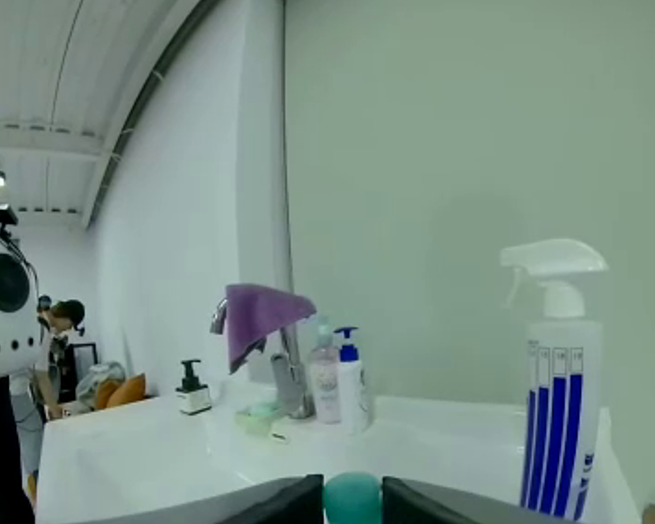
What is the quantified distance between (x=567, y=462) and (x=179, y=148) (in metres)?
1.54

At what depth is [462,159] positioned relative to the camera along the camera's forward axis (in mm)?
597

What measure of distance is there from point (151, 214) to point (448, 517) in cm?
170.0

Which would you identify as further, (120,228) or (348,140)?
(120,228)

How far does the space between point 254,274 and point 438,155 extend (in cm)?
58.1

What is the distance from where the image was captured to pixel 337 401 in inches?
16.75

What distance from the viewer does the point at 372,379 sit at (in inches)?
26.26

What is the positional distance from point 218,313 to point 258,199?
0.50 metres

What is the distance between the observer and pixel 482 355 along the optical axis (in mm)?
506

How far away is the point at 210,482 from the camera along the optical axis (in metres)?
0.42

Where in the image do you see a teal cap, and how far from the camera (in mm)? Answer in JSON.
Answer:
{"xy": [354, 519], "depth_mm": 76}

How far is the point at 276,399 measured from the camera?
52.2 centimetres

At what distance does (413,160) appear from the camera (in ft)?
2.22

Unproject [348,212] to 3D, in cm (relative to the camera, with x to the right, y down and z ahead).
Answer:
(5.6, -13.7, 78.3)

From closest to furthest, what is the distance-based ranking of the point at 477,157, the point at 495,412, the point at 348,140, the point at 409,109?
the point at 495,412, the point at 477,157, the point at 409,109, the point at 348,140

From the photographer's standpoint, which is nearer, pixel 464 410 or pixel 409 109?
pixel 464 410

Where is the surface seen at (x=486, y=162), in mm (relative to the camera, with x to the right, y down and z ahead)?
(334, -232, 563)

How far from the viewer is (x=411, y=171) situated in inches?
26.64
